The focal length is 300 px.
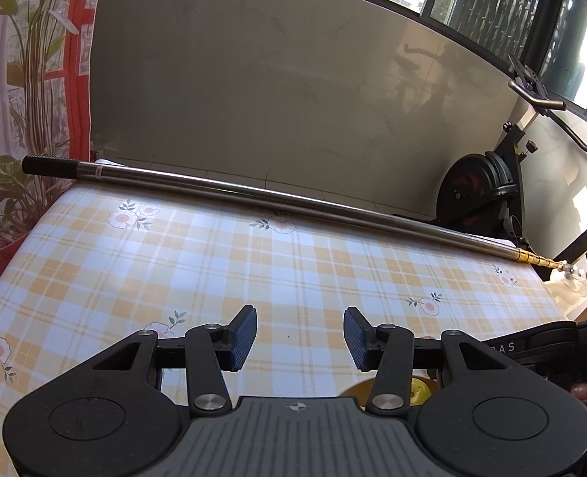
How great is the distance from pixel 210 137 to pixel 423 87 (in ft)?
3.408

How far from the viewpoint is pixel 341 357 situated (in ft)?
0.896

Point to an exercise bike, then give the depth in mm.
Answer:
[482, 187], 1139 mm

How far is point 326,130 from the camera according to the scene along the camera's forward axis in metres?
1.350

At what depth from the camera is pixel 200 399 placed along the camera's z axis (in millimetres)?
61

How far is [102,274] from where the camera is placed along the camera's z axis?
0.877 feet

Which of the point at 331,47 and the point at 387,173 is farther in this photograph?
the point at 387,173

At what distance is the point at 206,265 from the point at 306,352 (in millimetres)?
142

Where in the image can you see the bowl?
[355,391]

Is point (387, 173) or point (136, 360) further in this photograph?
point (387, 173)

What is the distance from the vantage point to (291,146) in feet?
4.563

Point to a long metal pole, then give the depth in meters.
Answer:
(264,193), 0.424 meters

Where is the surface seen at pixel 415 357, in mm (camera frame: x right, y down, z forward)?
(41, 40, 91)

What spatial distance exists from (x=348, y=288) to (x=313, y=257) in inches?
2.38

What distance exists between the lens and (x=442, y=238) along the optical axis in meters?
0.485

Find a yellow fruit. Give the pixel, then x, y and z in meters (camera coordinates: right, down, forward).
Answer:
(423, 389), at (0.107, 0.124, 0.210)

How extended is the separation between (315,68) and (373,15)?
366 mm

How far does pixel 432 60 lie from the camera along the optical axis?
1.126m

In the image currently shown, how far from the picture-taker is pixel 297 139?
1.374 metres

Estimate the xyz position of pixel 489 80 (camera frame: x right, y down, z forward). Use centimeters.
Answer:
(100.6, -82.2, 116.0)

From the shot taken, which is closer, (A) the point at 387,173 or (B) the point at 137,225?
(B) the point at 137,225
